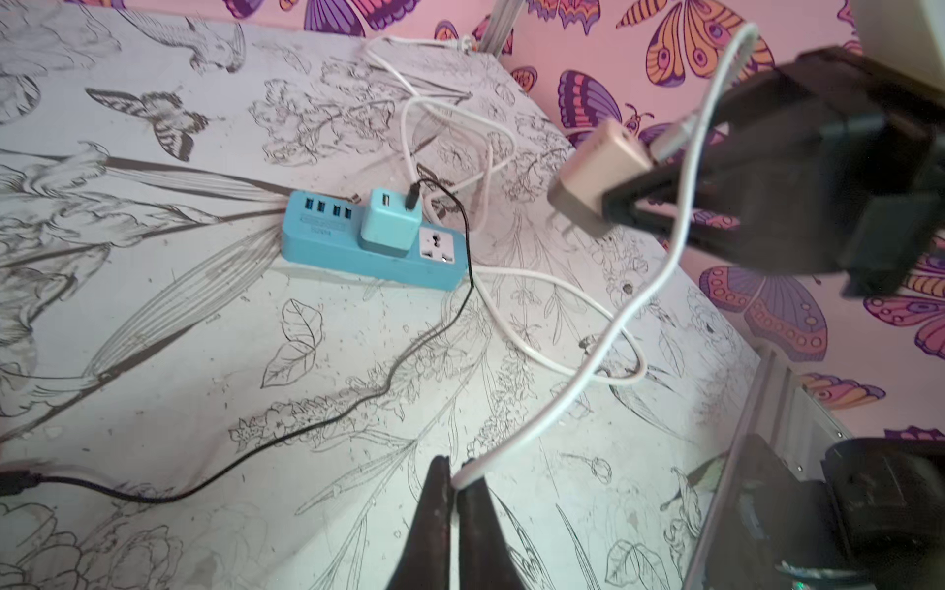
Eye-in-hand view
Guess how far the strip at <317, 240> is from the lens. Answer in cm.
approximately 25.9 cm

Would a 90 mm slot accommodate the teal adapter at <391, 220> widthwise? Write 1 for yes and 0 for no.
1

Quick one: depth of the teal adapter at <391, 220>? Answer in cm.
approximately 24.7 cm

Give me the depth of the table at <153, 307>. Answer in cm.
approximately 21.9 cm

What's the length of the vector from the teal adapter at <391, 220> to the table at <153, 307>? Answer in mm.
approximately 165 mm

